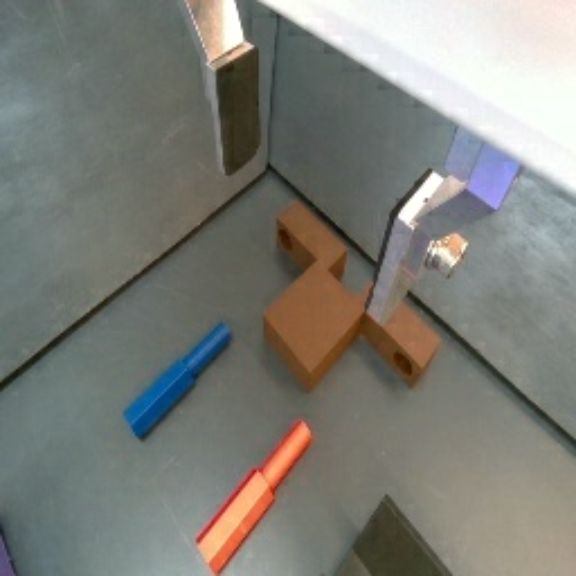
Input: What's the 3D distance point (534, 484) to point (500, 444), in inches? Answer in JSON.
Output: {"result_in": 1.2}
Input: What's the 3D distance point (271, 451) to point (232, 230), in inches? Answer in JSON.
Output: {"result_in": 7.5}
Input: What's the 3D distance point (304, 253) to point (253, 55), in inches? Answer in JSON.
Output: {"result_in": 8.1}
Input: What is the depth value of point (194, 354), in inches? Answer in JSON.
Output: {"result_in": 12.0}
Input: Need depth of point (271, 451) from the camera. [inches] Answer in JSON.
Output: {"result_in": 11.2}
